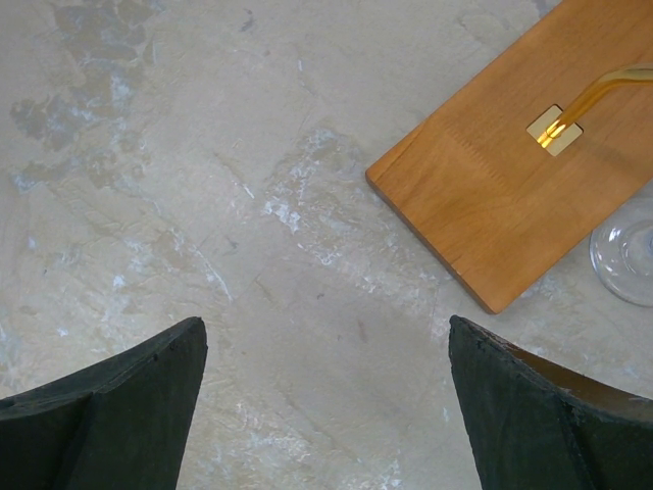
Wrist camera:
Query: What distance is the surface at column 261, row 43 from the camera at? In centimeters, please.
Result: 33
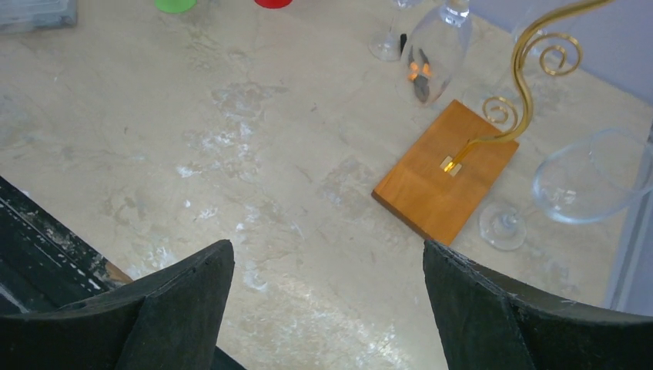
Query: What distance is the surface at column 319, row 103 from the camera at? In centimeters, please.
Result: 52
